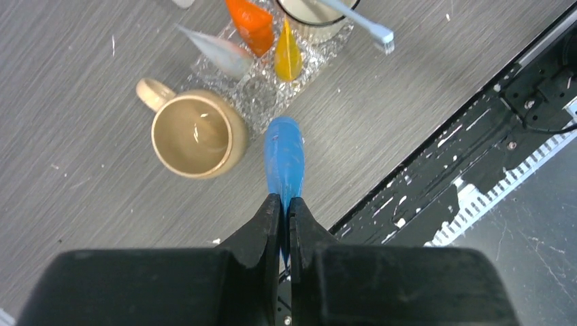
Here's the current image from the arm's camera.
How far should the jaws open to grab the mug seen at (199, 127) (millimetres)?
99mm.
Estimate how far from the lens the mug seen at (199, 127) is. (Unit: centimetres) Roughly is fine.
38cm.
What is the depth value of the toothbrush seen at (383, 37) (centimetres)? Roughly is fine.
22cm.
